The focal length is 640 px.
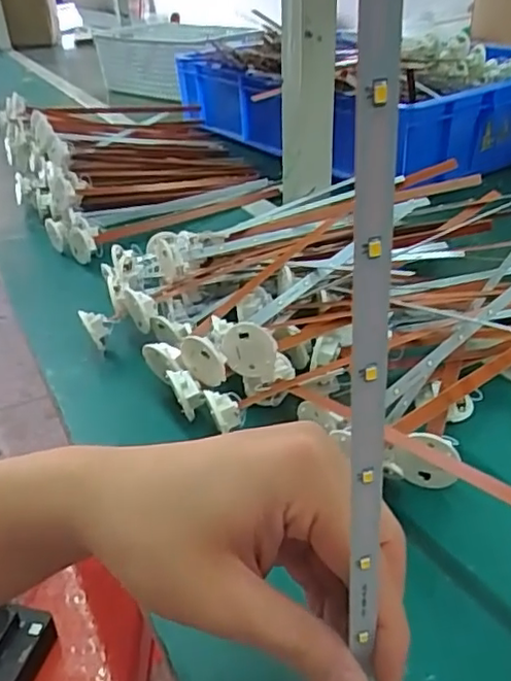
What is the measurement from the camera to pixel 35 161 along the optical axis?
34.75 inches

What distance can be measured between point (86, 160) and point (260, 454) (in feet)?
2.46

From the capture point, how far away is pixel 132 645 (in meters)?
0.61

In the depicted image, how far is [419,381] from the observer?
0.42 m

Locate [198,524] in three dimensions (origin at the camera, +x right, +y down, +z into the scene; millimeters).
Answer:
(-18, 59, 206)

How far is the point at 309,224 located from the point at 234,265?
0.290 feet

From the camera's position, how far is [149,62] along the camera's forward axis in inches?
59.64

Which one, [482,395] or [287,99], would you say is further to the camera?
[287,99]

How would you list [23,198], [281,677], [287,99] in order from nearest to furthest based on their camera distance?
[281,677]
[287,99]
[23,198]

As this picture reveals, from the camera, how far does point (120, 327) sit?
536mm

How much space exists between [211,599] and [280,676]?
0.10 meters

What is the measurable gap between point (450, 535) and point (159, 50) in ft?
4.55

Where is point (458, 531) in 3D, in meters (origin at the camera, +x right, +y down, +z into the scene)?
(0.113, 0.106, 0.354)

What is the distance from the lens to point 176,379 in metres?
0.44

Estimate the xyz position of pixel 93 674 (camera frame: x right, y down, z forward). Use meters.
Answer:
(-0.148, 0.303, 0.583)

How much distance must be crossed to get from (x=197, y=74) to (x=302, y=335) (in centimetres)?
80.9

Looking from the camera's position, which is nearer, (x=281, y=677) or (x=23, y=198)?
(x=281, y=677)

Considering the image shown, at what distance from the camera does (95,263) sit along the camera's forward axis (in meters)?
0.70

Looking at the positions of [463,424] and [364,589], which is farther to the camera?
[463,424]

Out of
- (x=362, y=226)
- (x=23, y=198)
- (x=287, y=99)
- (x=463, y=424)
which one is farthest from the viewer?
(x=23, y=198)

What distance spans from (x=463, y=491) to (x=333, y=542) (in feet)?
0.65

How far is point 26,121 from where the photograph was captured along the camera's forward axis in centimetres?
93.9

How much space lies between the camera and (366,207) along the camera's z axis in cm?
13.6
